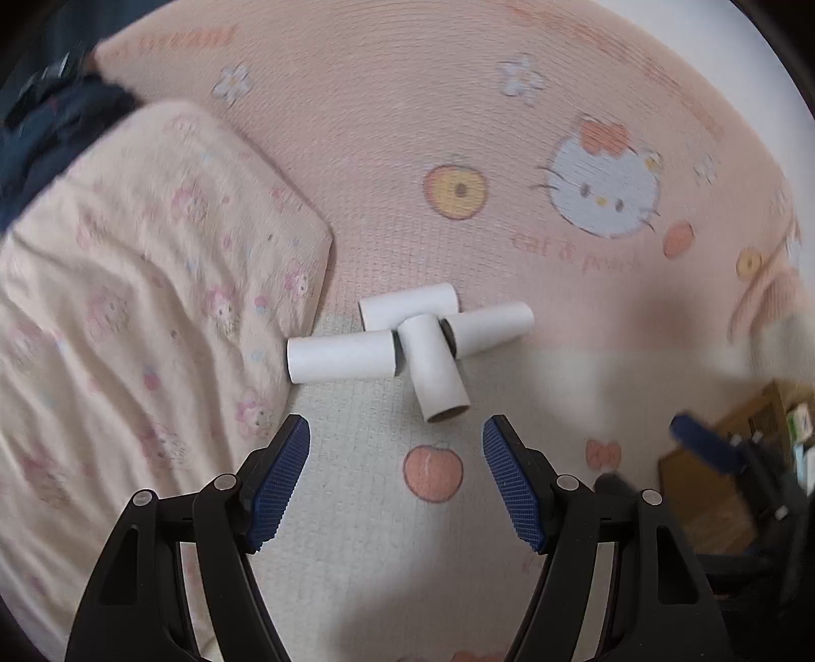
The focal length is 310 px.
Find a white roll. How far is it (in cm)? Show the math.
Location: (383, 311)
Edge pixels: (361, 317), (457, 296)
Apparent size = √((457 - 361)² + (317 - 296)²) = 98 px
True size ≈ 10.3 cm
Depth = focal length × true size / apparent size = 310 × 10.3 / 98 = 32.6 cm
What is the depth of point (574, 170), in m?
0.276
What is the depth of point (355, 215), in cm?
33.2
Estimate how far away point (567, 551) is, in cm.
4.8
